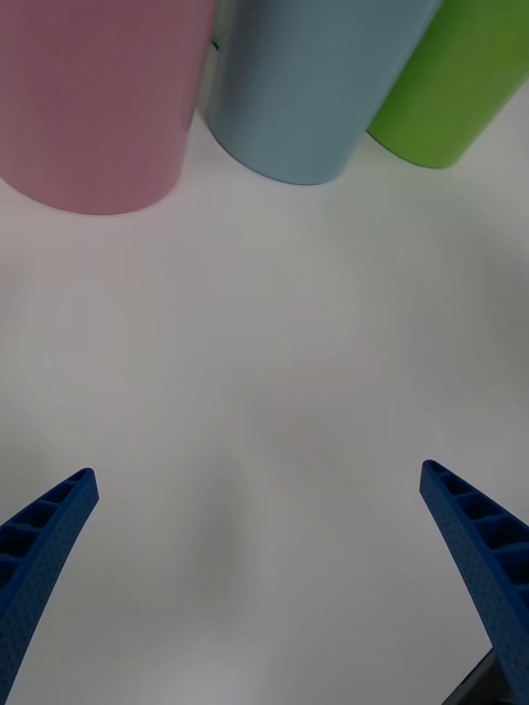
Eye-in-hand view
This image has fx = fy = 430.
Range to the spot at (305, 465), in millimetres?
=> About 273 millimetres from the camera.
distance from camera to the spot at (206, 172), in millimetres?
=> Looks like 384 millimetres.
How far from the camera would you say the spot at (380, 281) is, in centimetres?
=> Roughly 38.1 centimetres.
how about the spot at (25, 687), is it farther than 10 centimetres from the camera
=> yes
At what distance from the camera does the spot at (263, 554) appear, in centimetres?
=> 23.9 centimetres.
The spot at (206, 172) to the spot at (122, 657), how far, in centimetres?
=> My estimate is 35.6 centimetres.
